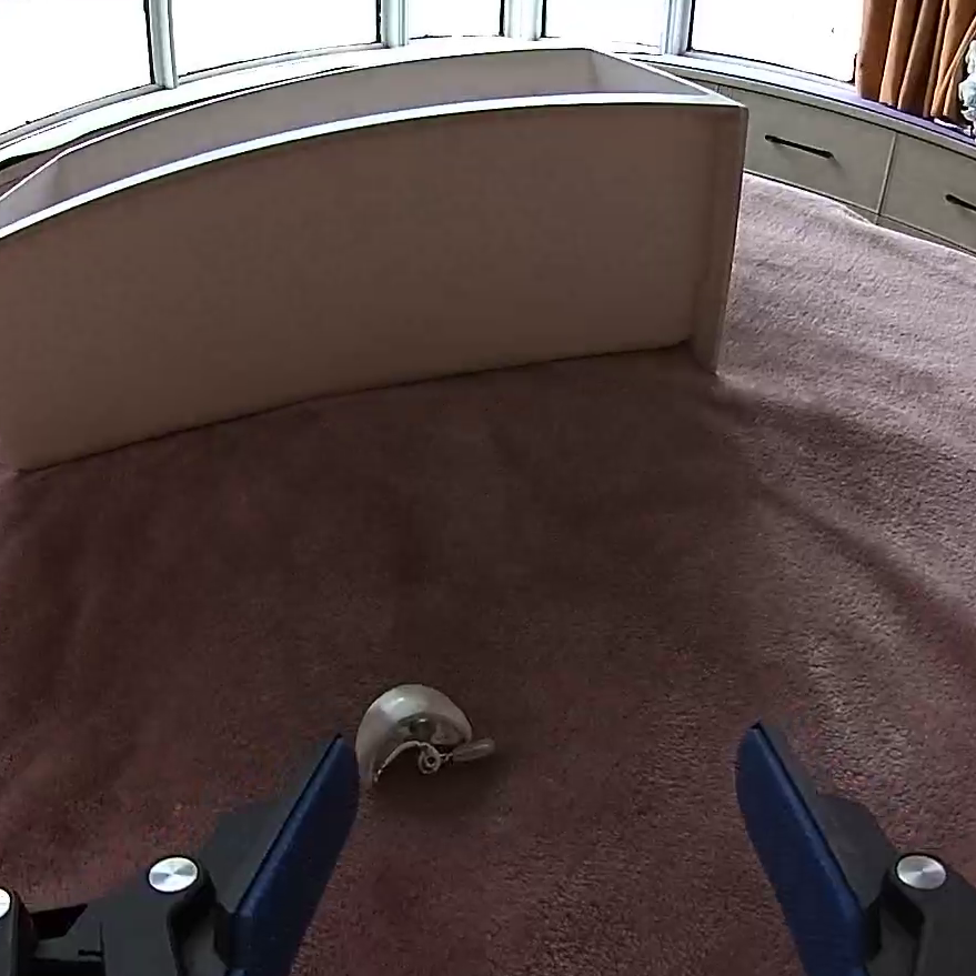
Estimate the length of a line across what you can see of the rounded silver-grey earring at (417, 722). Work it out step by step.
Physical size ~ 1.9 cm
Edge pixels: (408, 684), (430, 773)
Size in pixels = sqrt((430 - 408)**2 + (773 - 684)**2) = 92 px
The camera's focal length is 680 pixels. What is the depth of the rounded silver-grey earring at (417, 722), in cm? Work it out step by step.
Distance from the camera = focal length * physical size / size in pixels = 680 * 1.9 / 92 = 14.0 cm
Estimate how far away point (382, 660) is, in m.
0.154
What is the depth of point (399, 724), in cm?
13.2
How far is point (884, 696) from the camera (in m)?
0.144
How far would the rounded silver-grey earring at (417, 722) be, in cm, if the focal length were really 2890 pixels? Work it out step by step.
Distance from the camera = focal length * physical size / size in pixels = 2890 * 1.9 / 92 = 59.7 cm
